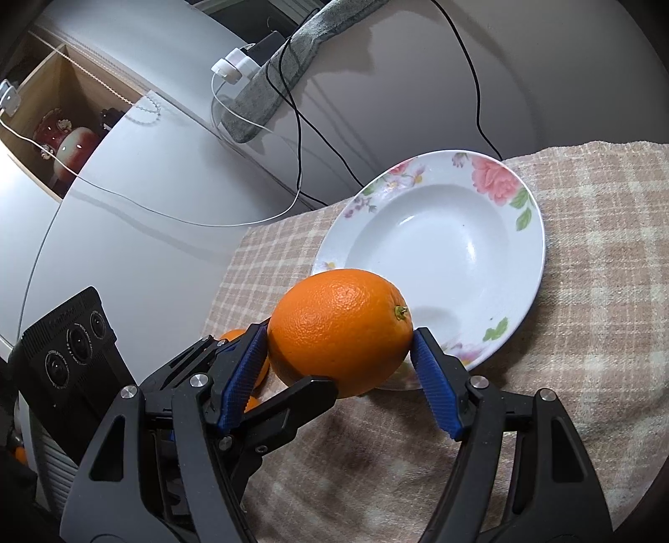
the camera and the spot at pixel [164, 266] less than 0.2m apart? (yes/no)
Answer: no
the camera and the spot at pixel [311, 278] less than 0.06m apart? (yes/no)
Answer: no
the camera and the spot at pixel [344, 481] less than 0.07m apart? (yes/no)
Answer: no
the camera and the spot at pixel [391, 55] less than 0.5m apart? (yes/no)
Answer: yes
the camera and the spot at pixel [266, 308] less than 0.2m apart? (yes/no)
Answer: no
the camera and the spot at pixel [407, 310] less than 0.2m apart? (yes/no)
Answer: yes
